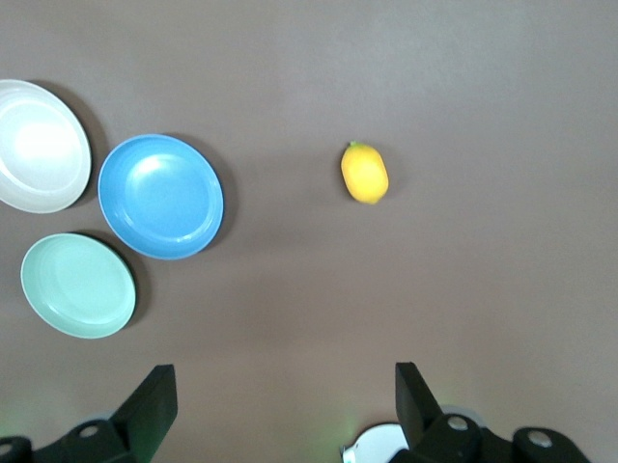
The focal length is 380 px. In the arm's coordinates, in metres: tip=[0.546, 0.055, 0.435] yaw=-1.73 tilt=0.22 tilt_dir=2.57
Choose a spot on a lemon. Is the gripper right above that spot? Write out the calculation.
Lemon: pixel (363, 169)
Where the gripper would land: (325, 184)
Gap right in the image: about 0.052 m
Gap up in the image: about 0.033 m
Image right, in the arm's axes = (cos(yaw), sin(yaw)) = (cos(-1.73), sin(-1.73)) = (-0.159, -0.987)
Image up, in the arm's axes = (-sin(yaw), cos(yaw)) = (0.987, -0.159)
Move = gap right * image right + gap up * image up = 0.052 * (-0.159, -0.987) + 0.033 * (0.987, -0.159) = (0.024, -0.057) m
Target = tip + move = (0.546, 0.055) + (0.024, -0.057) = (0.570, -0.002) m
Distance to move = sqrt(0.024^2 + (-0.057)^2) = 0.062 m
Lined up (within 0.02 m)? 0.062 >= 0.02, so no
